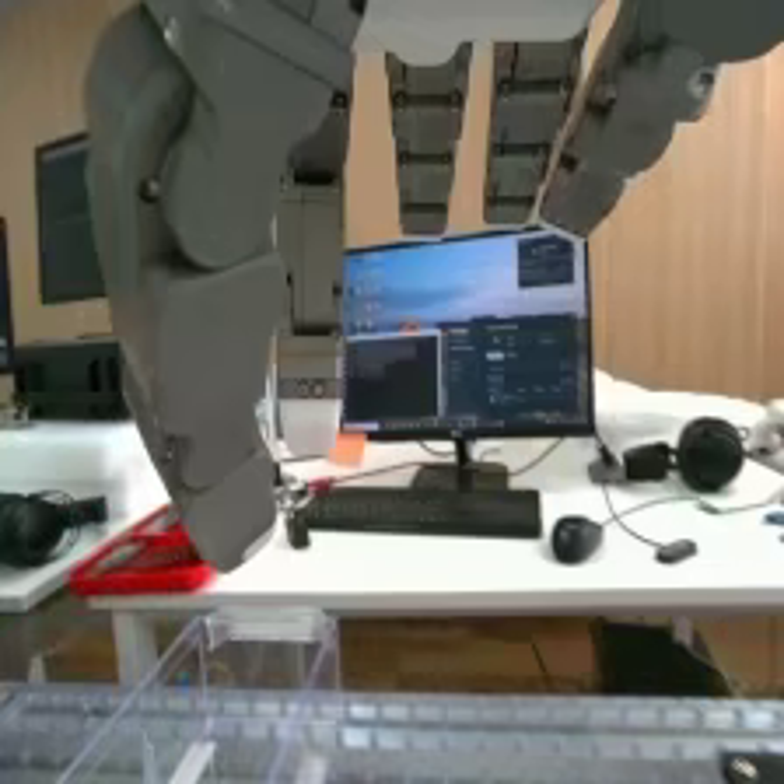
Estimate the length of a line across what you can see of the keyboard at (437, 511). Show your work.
Physical size ≈ 43.4 cm
Edges: (302, 508), (540, 515)
Apparent size = sqrt((540 - 302)^2 + (515 - 508)^2) = 238 px
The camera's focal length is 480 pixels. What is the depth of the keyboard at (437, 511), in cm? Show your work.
Depth = focal length * physical size / apparent size = 480 * 43.4 / 238 = 87.5 cm
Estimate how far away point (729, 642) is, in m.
1.65
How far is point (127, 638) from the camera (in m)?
0.71
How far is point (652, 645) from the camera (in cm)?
96.7
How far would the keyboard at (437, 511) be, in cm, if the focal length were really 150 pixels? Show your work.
Depth = focal length * physical size / apparent size = 150 * 43.4 / 238 = 27.4 cm
